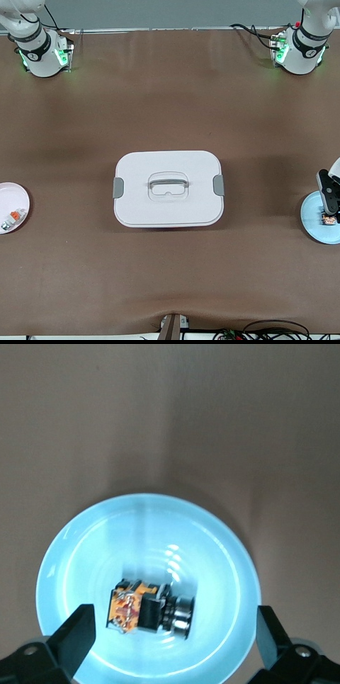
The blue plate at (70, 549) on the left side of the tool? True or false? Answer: true
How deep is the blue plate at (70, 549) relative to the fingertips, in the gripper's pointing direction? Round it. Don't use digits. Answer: seven centimetres
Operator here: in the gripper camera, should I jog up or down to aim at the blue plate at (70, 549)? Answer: up
